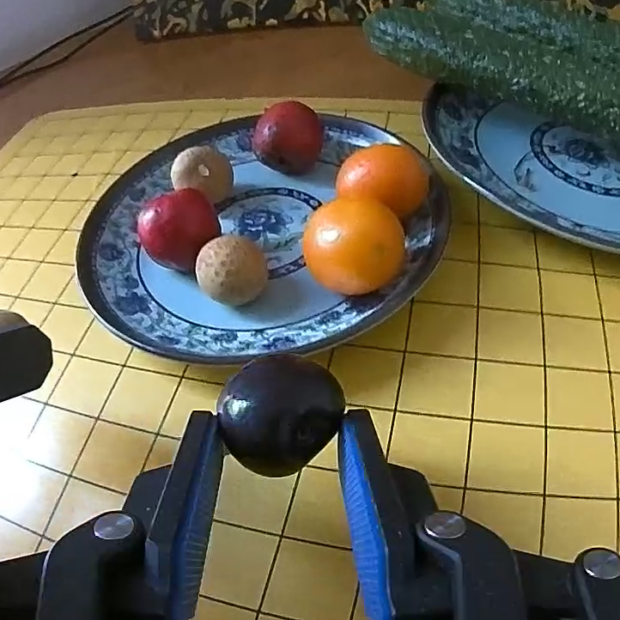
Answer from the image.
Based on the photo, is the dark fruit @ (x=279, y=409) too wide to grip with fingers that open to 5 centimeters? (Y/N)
N
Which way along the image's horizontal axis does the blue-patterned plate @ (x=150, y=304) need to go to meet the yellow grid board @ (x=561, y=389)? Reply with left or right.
right
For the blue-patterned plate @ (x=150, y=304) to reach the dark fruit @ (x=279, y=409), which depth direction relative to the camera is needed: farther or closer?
closer
